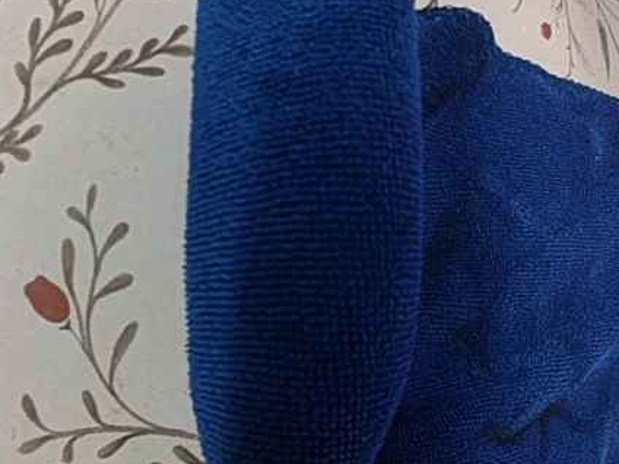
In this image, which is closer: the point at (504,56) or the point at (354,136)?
the point at (354,136)
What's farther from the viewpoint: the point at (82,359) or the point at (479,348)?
the point at (479,348)
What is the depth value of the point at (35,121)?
~92 millimetres
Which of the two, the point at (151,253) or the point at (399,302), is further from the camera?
the point at (151,253)
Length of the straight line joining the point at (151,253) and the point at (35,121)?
~38 millimetres
